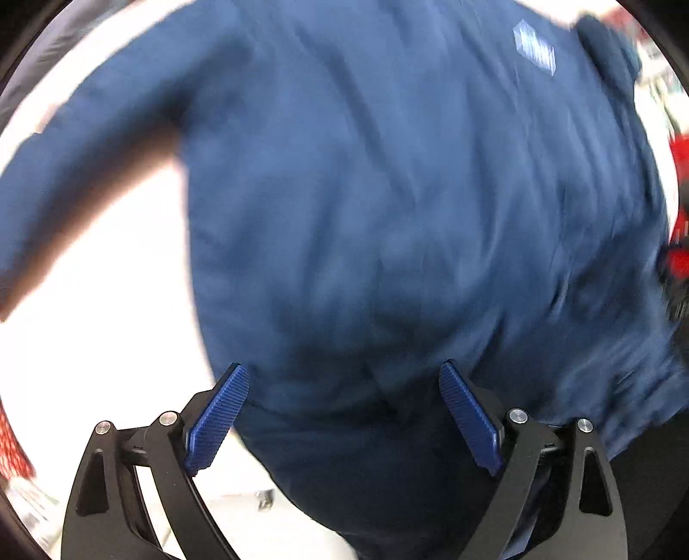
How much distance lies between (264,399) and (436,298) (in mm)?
110

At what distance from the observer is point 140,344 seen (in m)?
0.135

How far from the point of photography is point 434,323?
0.132m

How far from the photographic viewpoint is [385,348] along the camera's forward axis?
0.133 metres

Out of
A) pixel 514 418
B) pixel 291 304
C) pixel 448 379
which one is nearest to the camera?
pixel 514 418

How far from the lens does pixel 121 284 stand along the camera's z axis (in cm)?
13.2

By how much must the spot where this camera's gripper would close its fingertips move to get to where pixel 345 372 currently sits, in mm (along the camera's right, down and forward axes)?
(1, 10, 4)

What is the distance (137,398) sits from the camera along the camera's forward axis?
134 millimetres

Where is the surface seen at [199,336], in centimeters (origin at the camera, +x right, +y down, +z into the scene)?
(-8.8, 2.9, 14.1)

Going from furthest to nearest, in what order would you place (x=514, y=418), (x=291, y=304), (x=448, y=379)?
(x=291, y=304), (x=448, y=379), (x=514, y=418)

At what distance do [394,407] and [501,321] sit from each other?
79mm

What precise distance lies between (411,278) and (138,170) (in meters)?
0.198

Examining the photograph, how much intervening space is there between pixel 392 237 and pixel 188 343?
135mm

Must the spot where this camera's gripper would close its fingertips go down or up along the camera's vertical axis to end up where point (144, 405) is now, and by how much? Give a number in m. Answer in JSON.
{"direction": "down", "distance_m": 0.050}

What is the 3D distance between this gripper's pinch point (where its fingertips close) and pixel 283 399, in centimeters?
4.4

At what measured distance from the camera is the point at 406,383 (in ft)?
0.435

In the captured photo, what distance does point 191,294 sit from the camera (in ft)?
0.454

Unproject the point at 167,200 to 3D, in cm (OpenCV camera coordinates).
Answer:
(-11.5, -5.7, 13.6)

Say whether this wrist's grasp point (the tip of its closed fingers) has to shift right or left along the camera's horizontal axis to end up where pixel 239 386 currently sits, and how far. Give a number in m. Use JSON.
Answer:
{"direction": "left", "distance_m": 0.046}

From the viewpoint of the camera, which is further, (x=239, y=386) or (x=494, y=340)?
(x=494, y=340)

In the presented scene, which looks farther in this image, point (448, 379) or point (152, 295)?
point (152, 295)

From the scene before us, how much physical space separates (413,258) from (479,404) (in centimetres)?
7.7

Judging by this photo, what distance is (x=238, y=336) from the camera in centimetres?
13.3

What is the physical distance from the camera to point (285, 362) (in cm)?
13.4

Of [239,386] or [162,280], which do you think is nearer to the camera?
[239,386]

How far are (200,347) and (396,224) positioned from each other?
0.436 ft

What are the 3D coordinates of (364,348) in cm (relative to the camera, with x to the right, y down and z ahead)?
(1.0, 3.1, 13.3)
